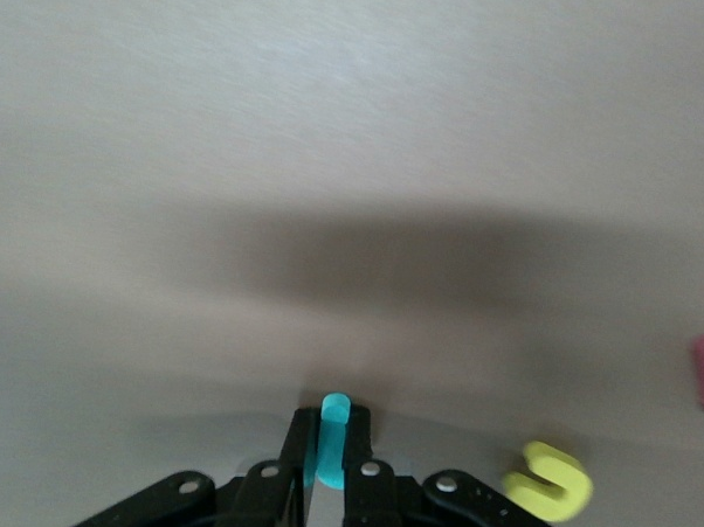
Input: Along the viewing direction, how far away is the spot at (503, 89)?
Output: Roughly 0.125 meters
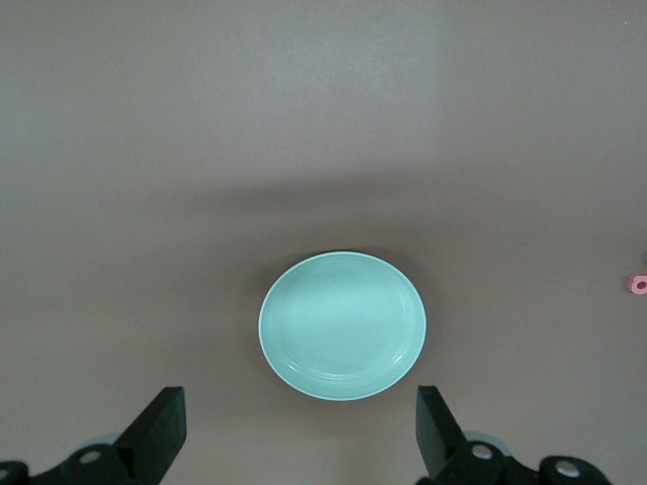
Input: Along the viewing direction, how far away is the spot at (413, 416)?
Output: Roughly 0.529 meters
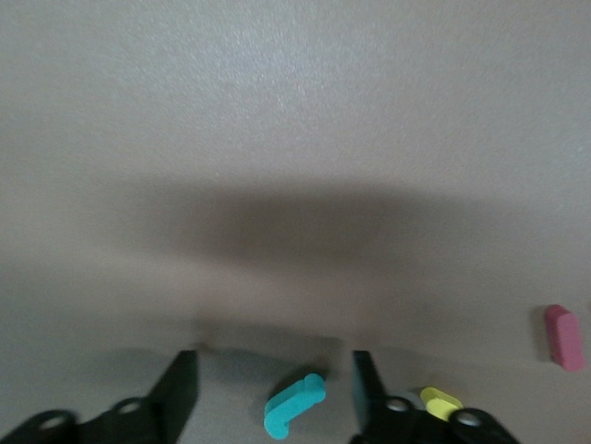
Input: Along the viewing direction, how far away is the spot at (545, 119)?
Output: Roughly 0.136 meters
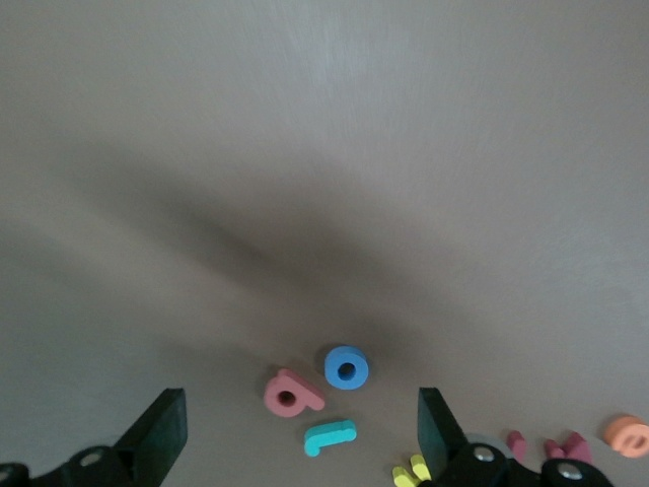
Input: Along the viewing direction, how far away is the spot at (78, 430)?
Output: Roughly 0.234 meters
